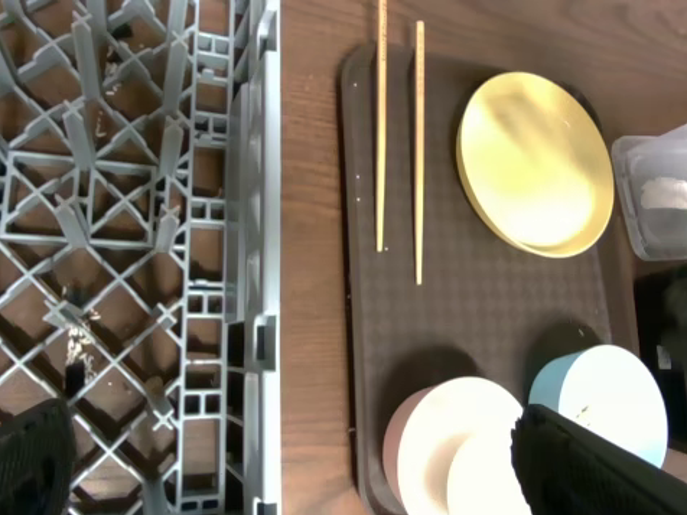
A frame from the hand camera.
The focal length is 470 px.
Input: Which of the yellow plate at (530, 146) or the grey dish rack at (39, 168) is the shorter distance from the camera?
1: the grey dish rack 2: the yellow plate
Output: 1
Input: For my lab report, what is the width of the yellow plate at (530, 146)?
1: 7 inches 2: 5 inches 3: 15 inches 4: 10 inches
Output: 1
Input: distance from camera to the wooden chopstick at (422, 29)?
1: 28 inches 2: 17 inches
Output: 2
